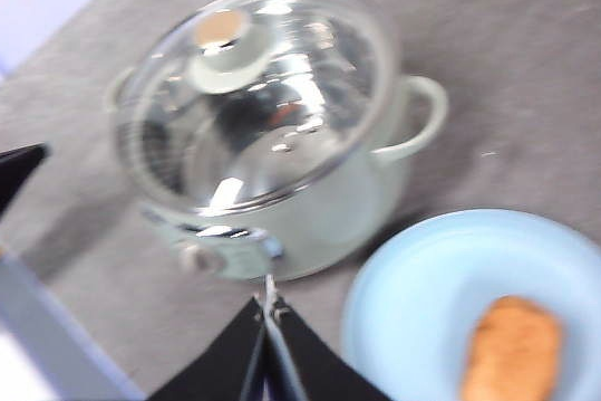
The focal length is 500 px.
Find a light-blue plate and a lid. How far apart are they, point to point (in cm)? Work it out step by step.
Light-blue plate: at (420, 295), depth: about 40.7 cm
Lid: at (252, 99), depth: about 49.7 cm
Difference in the image plane: about 22.6 cm
Depth difference = 49.7 - 40.7 = 9.0 cm
Straight-line distance = sqrt(difference in the image plane^2 + depth difference^2) = sqrt(22.6^2 + 9.0^2) = 24.3 cm
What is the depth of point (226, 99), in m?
0.490
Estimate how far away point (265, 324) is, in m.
0.111
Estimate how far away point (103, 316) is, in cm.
49.8
